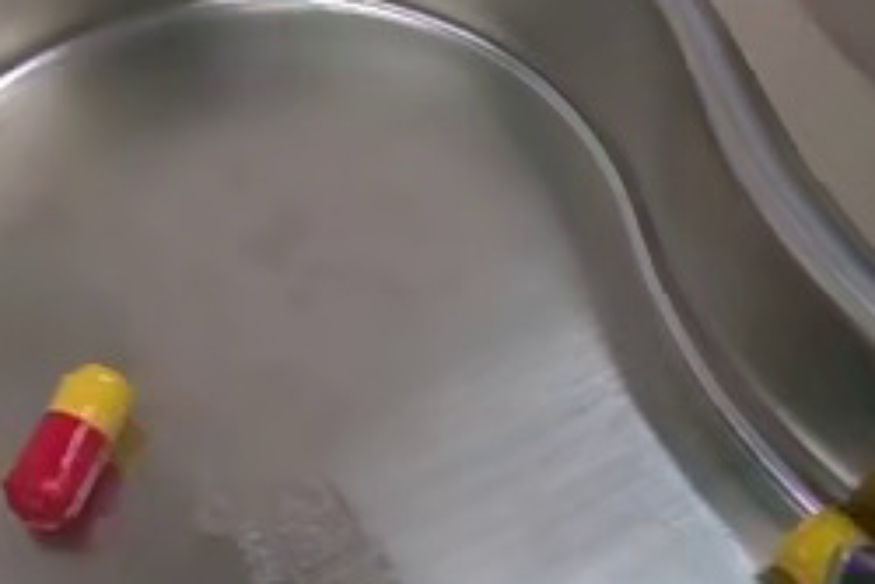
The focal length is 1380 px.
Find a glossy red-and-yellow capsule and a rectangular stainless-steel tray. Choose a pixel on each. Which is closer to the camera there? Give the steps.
Glossy red-and-yellow capsule: pixel (64, 463), depth ≈ 13.6 cm
Rectangular stainless-steel tray: pixel (302, 113), depth ≈ 15.9 cm
Depths: 13.6 < 15.9
Closer: glossy red-and-yellow capsule
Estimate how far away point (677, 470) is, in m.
0.135
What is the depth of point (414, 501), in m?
0.136
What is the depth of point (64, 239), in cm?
15.5
